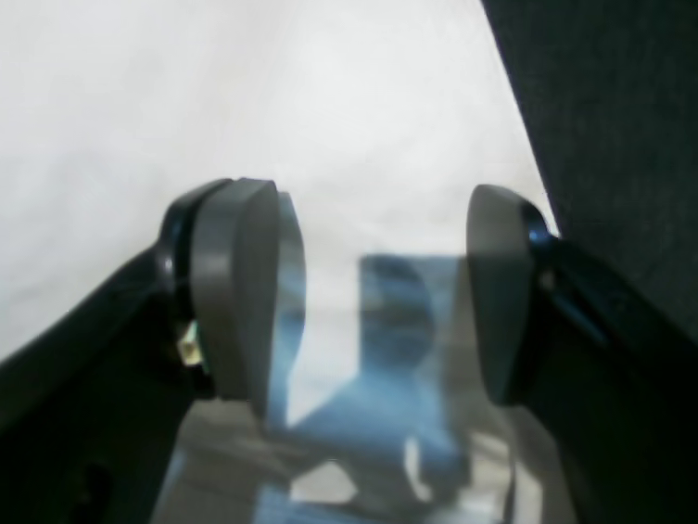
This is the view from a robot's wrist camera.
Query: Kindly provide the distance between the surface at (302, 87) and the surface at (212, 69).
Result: 2.3 cm
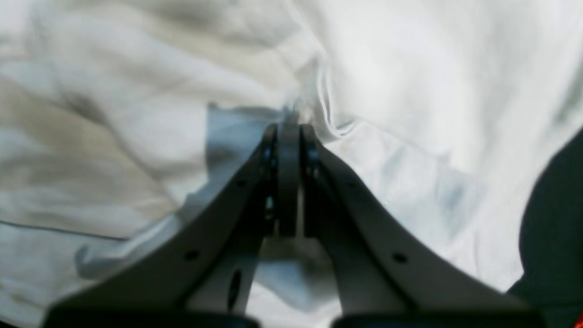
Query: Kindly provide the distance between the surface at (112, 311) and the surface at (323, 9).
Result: 12.2 cm
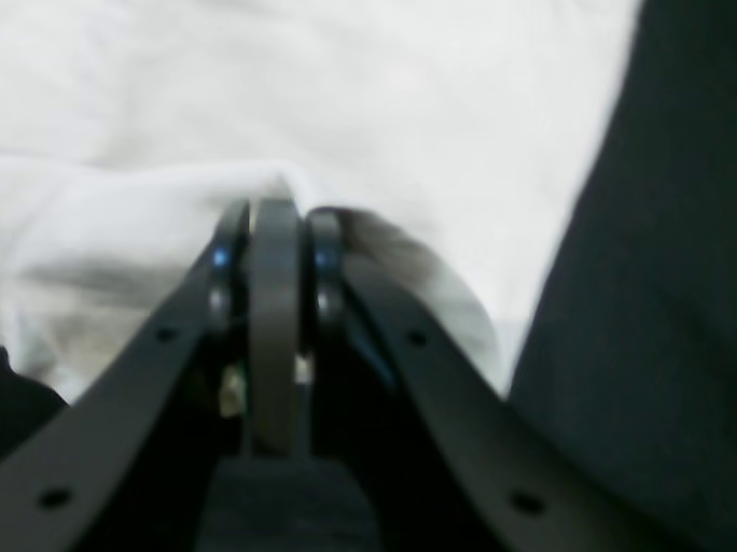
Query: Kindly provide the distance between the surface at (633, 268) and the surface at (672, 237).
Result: 1.5 cm
